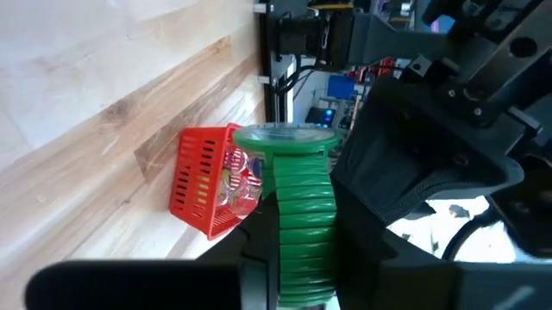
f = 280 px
Please tell me the depth of the spot at pixel (398,184) as seen from the camera.
Options: 5.3 cm | 11.5 cm | 2.4 cm
=> 11.5 cm
Say which is nearer to the lens: the green strap located at (304,232) or the spot at pixel (66,16).
Options: the spot at pixel (66,16) | the green strap located at (304,232)
=> the green strap located at (304,232)
For this image, determine the depth of the spot at pixel (416,278).
Options: 0.7 cm | 1.3 cm | 2.5 cm | 4.6 cm
=> 4.6 cm
Pick the nearer of the spot at pixel (287,268) and the spot at pixel (100,78).
Options: the spot at pixel (100,78) | the spot at pixel (287,268)
=> the spot at pixel (287,268)
How far does the spot at pixel (141,28) lie from the point of view of this shot?
Options: 66.8 cm | 37.4 cm | 20.9 cm
=> 20.9 cm
How far is the spot at pixel (32,126) from where the picture was taken?
Options: 101.5 cm | 28.7 cm | 54.0 cm | 15.3 cm
=> 15.3 cm
